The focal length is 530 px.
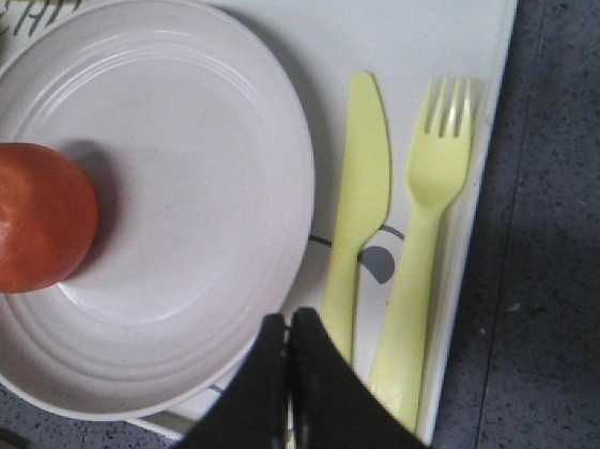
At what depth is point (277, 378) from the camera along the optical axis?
0.281 ft

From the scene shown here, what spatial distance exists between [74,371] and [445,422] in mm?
169

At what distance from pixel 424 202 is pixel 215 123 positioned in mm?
109

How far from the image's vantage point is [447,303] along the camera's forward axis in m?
0.21

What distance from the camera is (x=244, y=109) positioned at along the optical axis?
256 mm

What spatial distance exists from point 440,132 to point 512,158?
3.2 cm

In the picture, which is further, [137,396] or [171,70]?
[171,70]

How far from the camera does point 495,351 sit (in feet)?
0.70

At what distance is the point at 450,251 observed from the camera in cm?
21.6

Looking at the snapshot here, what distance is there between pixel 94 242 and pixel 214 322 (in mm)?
77

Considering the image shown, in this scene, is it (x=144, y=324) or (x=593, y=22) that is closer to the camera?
(x=593, y=22)

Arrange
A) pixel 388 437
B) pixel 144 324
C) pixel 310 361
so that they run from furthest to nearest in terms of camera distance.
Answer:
1. pixel 144 324
2. pixel 310 361
3. pixel 388 437

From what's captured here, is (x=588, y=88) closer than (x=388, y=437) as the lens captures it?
No

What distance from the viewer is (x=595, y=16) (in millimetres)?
221

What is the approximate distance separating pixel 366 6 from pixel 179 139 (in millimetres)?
111

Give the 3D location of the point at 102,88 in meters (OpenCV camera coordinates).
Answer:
(-0.107, -0.074, 0.281)

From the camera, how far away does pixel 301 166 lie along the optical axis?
0.24 metres

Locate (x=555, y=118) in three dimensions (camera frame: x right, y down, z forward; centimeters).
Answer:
(10.5, -4.4, 22.0)

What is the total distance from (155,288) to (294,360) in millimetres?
175

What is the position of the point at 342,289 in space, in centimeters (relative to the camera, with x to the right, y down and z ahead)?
(1.8, 2.8, 22.6)

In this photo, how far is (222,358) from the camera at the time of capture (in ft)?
0.74

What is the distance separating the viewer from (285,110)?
24.9 cm

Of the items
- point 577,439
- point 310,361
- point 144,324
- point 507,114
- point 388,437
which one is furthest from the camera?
point 144,324
